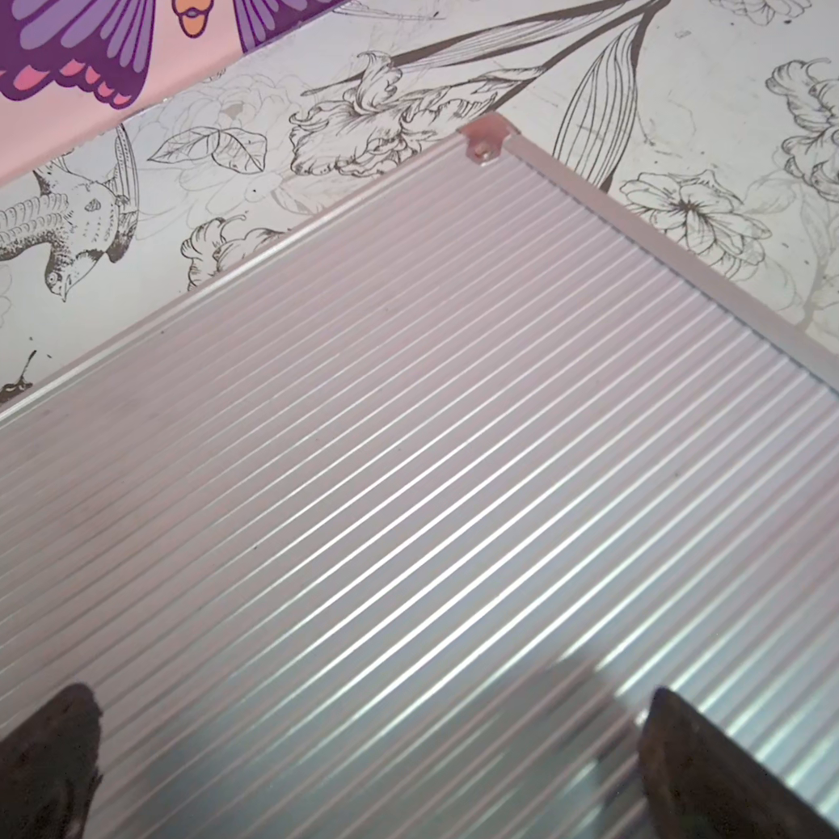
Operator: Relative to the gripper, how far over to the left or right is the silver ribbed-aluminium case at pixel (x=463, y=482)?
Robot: right by 0.022 m
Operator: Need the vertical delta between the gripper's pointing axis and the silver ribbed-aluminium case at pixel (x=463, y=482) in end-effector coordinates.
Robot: up by 0.017 m
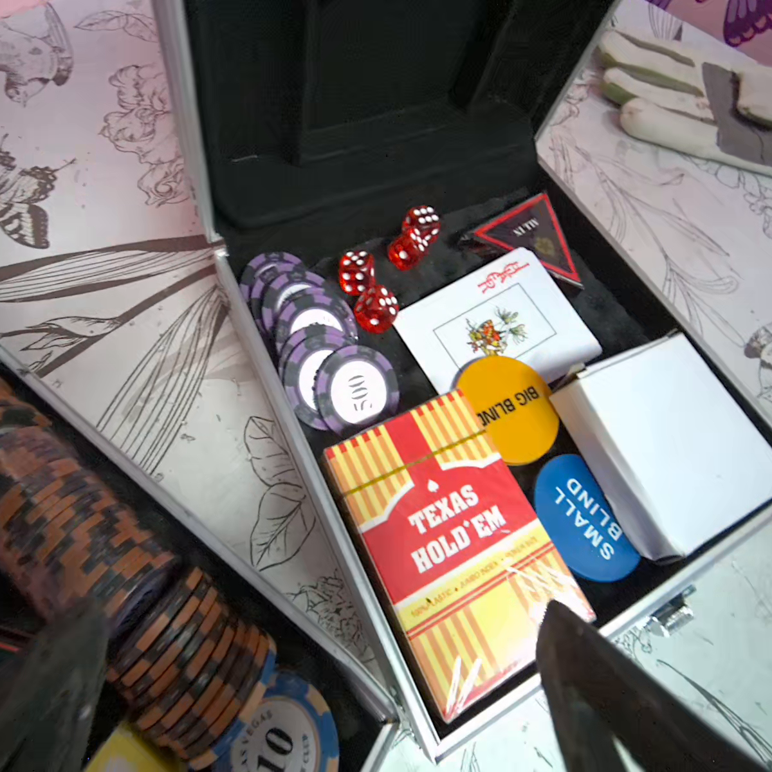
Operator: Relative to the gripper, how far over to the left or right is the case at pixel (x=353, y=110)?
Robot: right by 0.015 m
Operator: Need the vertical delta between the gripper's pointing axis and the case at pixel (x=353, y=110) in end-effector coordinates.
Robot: up by 0.102 m
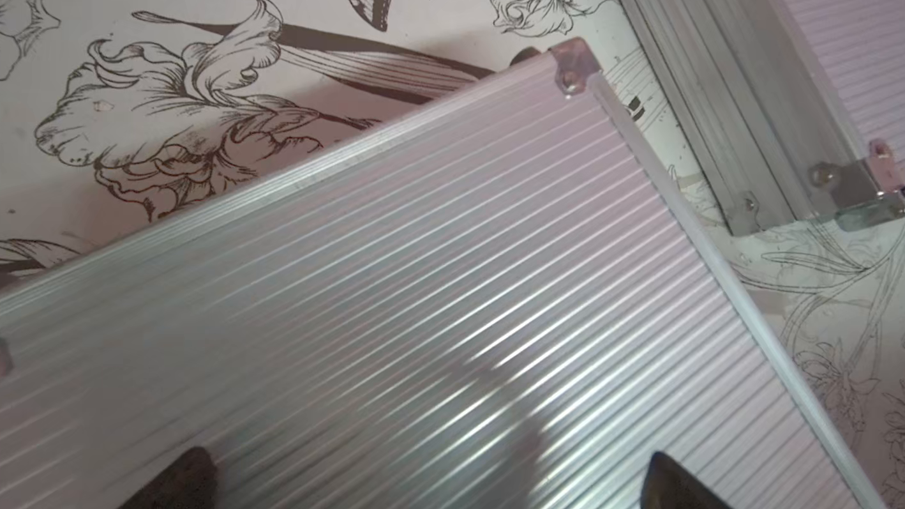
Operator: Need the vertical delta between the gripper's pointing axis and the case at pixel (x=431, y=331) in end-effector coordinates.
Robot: up by 0.012 m
